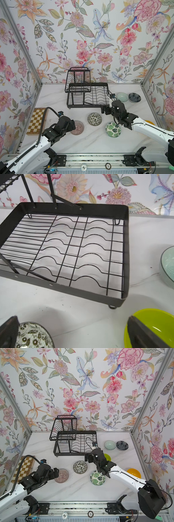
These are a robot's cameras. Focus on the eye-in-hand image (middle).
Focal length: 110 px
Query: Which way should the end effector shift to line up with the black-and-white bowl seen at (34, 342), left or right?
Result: That's left.
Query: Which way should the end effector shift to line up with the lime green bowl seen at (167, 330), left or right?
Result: That's right.
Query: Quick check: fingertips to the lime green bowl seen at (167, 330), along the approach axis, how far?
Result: About 66 millimeters, forward only.
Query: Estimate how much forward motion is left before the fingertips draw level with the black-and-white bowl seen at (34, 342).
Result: About 78 millimeters along the axis.
